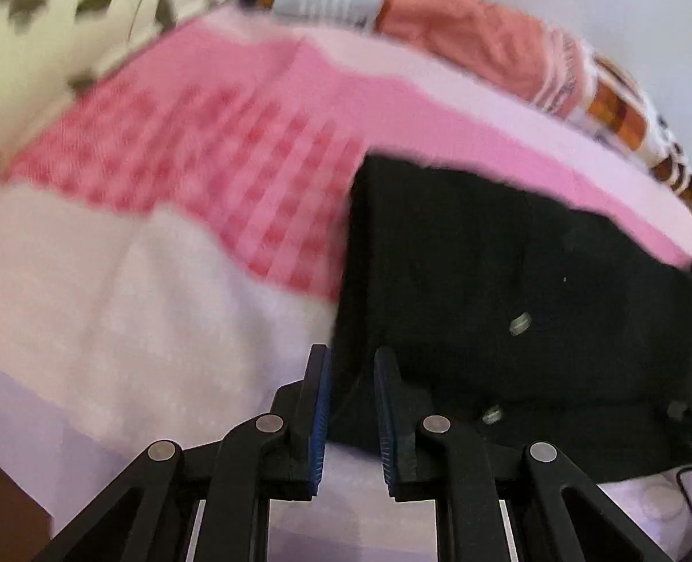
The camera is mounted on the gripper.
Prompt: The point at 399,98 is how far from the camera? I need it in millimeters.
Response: Estimated at 318mm.

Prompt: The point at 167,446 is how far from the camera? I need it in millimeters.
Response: Estimated at 67mm.

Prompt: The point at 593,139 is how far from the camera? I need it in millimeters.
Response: Estimated at 470mm.

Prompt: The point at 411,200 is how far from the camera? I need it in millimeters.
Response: Estimated at 166mm.

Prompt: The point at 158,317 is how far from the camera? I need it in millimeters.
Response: Estimated at 136mm.

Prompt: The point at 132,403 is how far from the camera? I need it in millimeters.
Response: Estimated at 119mm.

